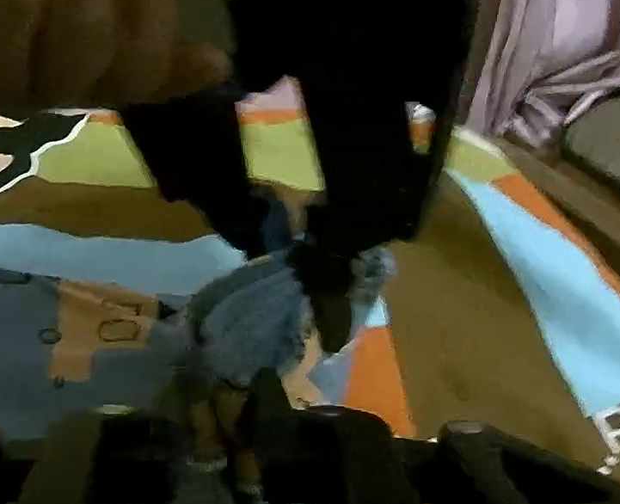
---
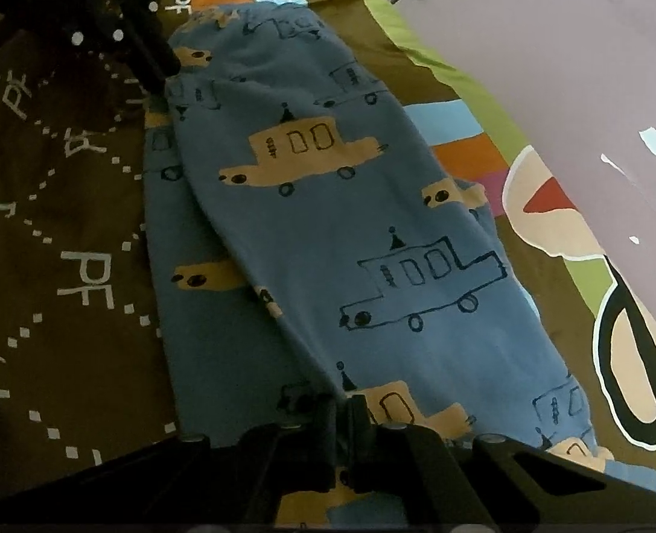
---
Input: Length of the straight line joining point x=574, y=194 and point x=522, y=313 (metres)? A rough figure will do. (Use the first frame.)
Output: 0.22
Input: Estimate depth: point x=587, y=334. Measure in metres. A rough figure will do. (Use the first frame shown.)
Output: 0.28
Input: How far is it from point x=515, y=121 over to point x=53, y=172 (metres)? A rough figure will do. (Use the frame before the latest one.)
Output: 0.45
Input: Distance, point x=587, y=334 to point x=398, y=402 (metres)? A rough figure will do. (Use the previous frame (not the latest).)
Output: 0.10
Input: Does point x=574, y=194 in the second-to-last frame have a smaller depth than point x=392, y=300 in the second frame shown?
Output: No.
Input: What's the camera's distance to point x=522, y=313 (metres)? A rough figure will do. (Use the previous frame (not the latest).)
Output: 0.31
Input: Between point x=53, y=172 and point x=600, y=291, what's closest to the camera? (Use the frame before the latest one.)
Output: point x=600, y=291
